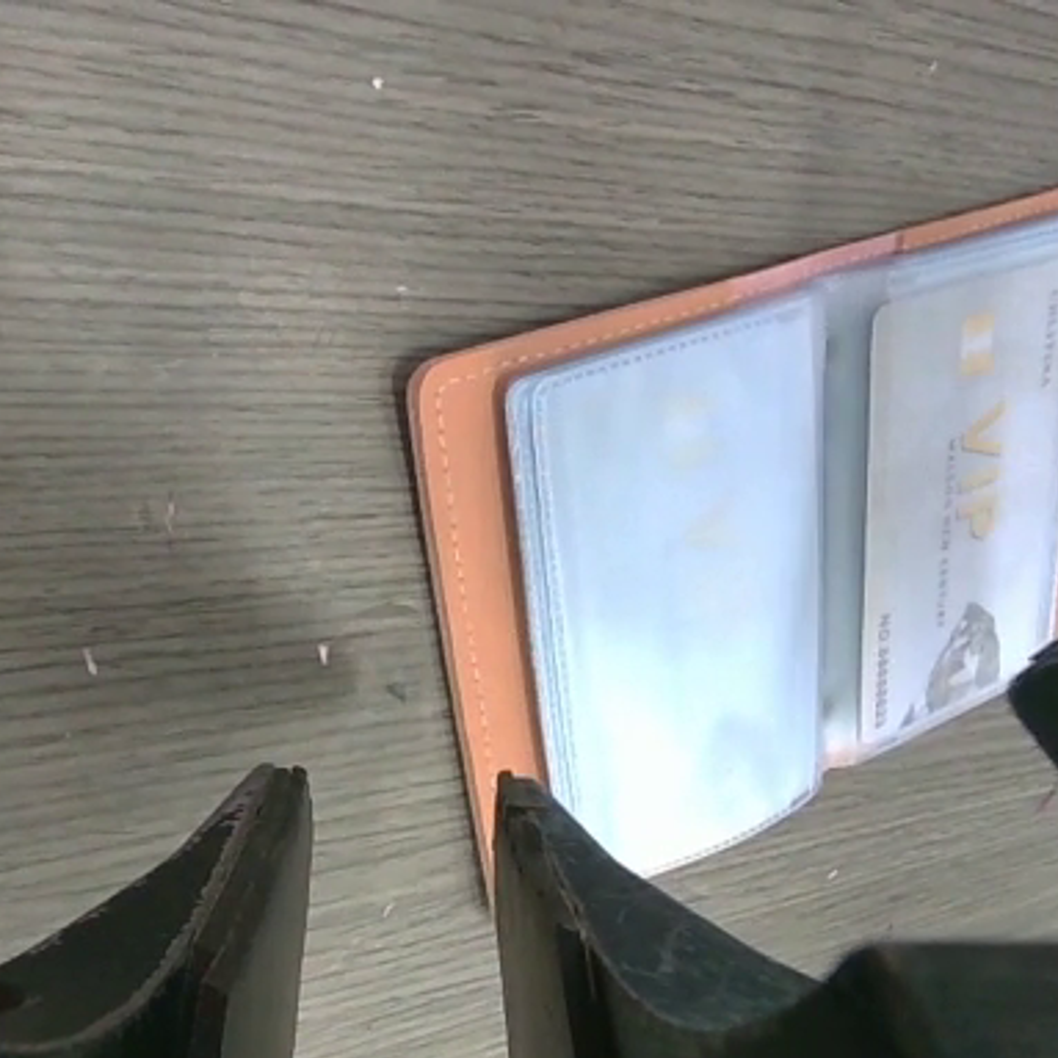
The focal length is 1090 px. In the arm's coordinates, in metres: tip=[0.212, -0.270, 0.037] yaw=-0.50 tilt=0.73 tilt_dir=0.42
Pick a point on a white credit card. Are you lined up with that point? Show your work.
White credit card: at (976, 366)
Spot straight below the gripper: (326, 744)
Gap right in the image ≈ 0.127 m
Gap up in the image ≈ 0.056 m
Image right, in the arm's axes = (cos(yaw), sin(yaw)) = (cos(-0.50), sin(-0.50)) = (0.878, -0.479)
Image up, in the arm's axes = (-sin(yaw), cos(yaw)) = (0.479, 0.878)
Move = gap right × image right + gap up × image up = 0.127 × (0.878, -0.479) + 0.056 × (0.479, 0.878) = (0.138, -0.012) m
New position = tip + move = (0.212, -0.270) + (0.138, -0.012) = (0.350, -0.282) m
Length of the move = √(0.138² + (-0.012)²) = 0.139 m
Lined up (within 0.02 m)? 0.139 ≥ 0.02, so no
